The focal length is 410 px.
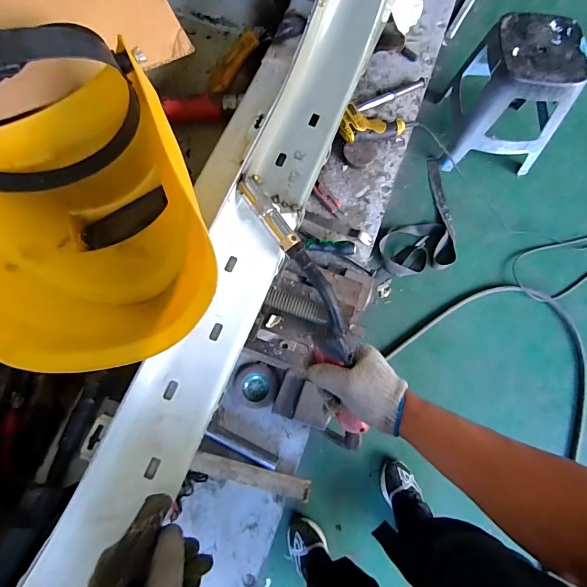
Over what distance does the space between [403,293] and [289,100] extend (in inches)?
42.86

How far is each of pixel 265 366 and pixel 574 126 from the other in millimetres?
1622

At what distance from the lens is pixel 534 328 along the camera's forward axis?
144.4cm

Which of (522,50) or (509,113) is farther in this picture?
(509,113)

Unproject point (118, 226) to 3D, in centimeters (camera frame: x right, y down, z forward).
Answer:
(-21.4, -8.4, 50.4)

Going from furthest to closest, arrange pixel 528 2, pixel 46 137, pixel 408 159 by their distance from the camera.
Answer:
pixel 528 2 > pixel 408 159 > pixel 46 137

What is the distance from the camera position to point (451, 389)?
4.655 ft

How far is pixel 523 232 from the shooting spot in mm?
1537

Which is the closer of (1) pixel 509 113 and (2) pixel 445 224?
(2) pixel 445 224

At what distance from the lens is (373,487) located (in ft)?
4.35

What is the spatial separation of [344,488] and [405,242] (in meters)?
0.88

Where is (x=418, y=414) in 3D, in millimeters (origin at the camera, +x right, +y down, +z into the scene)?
(145, 138, 475)

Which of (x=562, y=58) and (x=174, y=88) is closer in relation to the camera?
(x=174, y=88)

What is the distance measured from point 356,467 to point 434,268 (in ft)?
2.45

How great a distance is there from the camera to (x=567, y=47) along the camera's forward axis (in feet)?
3.90

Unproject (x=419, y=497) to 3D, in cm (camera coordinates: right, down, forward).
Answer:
(38.6, 61.4, 127.6)

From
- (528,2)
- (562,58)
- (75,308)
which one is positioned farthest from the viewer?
(528,2)

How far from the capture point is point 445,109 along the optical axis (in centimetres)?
159.2

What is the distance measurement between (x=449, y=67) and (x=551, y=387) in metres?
1.39

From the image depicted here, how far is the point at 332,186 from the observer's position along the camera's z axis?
3.282ft

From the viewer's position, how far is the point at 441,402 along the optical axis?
1420 mm

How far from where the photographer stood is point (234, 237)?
48.7cm

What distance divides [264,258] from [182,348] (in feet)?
0.45
